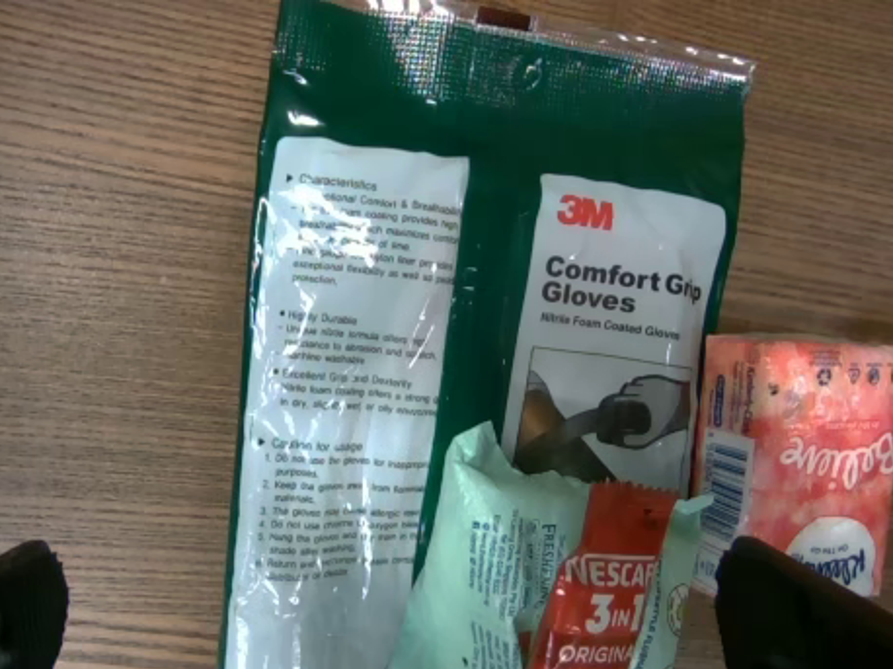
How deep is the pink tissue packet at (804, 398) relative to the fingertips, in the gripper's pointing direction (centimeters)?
roughly 7.2 cm
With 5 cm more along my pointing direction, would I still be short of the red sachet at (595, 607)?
nope
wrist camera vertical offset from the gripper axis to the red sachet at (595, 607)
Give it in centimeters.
down by 3.3 cm
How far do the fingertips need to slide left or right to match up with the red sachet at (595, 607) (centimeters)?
right by 4.3 cm
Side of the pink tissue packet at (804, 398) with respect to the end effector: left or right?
right
